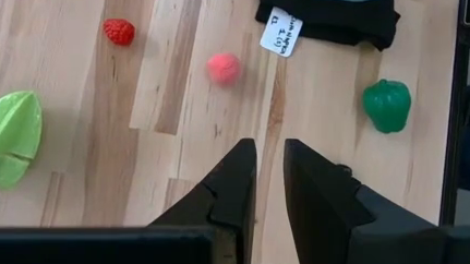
Which is the narrower of the two in the real world, the green pepper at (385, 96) or the pink ball?
1. the pink ball 2. the green pepper
Answer: 1
Which direction, right or left, would a robot push the white tag to get it to the green pepper?
1. left 2. right
Answer: 2
Would the white tag be too wide to fit between fingers spread 80 mm apart?
1. Yes 2. No
Answer: 2
To put the red berry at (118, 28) where the pink ball is, should it go right or left in the photo?
1. right 2. left
Answer: 1
In the image, to move the green pepper to the red berry, is the direction down or up?
1. down 2. up
Answer: 2
If the robot picked up the white tag, which way would it have to carry it in the image to reach the green pepper, down or up?
1. up 2. down
Answer: 2
